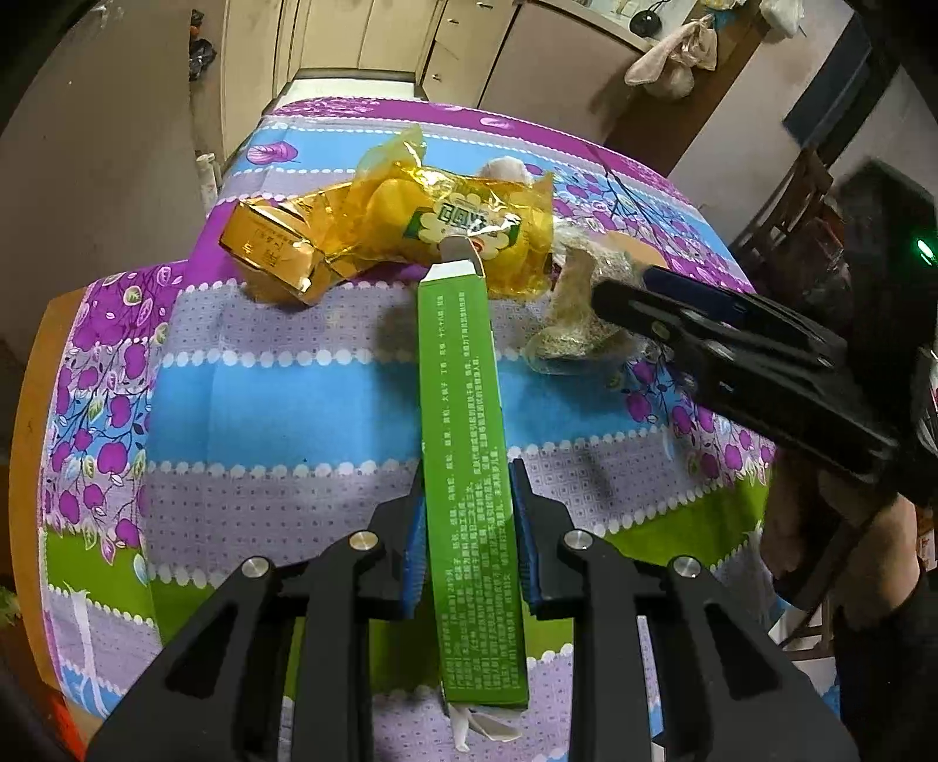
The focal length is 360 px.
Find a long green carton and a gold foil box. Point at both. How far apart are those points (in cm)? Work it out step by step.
Long green carton: pixel (469, 469), depth ≈ 9.6 cm
Gold foil box: pixel (276, 252), depth ≈ 12.9 cm
Difference across the image ≈ 11.5 cm
Depth difference = 12.9 − 9.6 = 3.3 cm
Straight-line distance = √(difference across the image² + depth difference²) = √(11.5² + 3.3²) = 12.0 cm
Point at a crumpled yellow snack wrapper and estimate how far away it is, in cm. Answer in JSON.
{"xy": [446, 229], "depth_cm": 13.5}
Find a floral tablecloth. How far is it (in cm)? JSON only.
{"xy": [264, 399], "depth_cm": 13.0}
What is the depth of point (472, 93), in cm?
90.9
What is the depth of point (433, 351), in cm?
11.0
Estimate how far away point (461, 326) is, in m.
0.112
